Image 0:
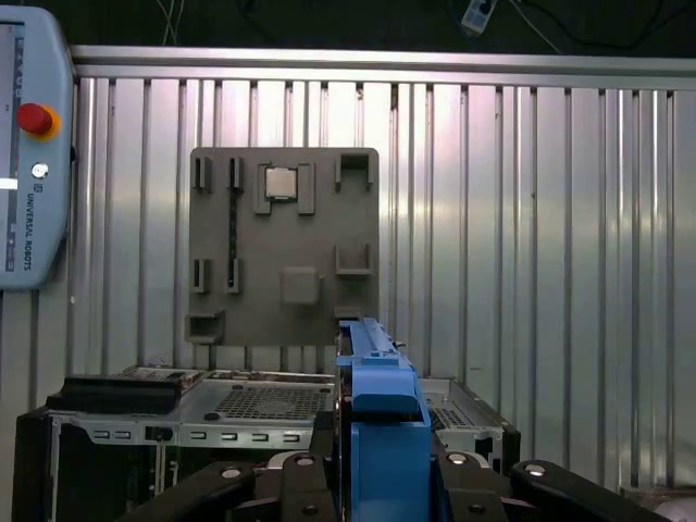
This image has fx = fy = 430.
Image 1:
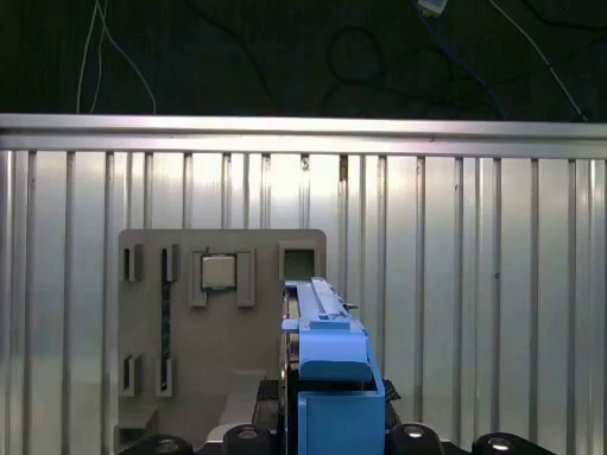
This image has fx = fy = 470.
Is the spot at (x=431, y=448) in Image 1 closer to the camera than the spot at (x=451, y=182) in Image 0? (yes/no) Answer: Yes
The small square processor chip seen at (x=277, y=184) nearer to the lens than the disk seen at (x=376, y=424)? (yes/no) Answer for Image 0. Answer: No
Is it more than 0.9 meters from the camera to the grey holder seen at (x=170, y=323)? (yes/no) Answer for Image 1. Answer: No
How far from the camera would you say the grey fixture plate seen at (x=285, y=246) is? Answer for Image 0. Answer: About 0.474 meters
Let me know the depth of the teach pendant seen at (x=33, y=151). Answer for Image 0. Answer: About 0.447 meters
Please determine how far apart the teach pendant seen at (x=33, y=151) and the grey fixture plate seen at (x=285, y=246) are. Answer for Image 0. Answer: About 0.281 meters
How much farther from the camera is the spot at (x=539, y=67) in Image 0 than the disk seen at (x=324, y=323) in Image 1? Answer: 0.352 meters
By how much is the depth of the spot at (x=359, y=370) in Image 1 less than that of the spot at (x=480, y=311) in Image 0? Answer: 0.365 meters
